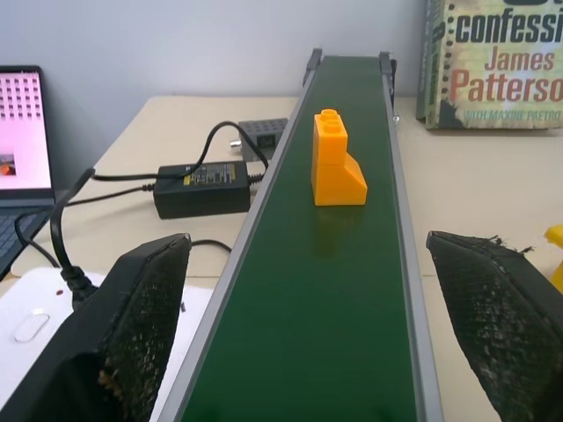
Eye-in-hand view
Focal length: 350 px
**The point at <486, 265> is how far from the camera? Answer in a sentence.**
The distance from the camera to the point at <486, 265> is 0.074 m.

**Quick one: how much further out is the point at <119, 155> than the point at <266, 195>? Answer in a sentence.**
The depth gap between the point at <266, 195> and the farther point at <119, 155> is 0.217 m.

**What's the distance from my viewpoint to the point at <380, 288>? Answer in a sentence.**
Along the camera's viewing axis, the point at <380, 288> is 0.167 m out.

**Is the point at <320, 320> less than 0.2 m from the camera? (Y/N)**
Y

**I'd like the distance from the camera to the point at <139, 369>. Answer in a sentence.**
The depth of the point at <139, 369> is 0.066 m.

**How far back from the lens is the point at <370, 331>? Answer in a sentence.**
The range from the camera to the point at <370, 331> is 0.148 m.

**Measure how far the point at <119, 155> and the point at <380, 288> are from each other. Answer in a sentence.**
The 3D distance between the point at <119, 155> and the point at <380, 288> comes to 0.401 m.

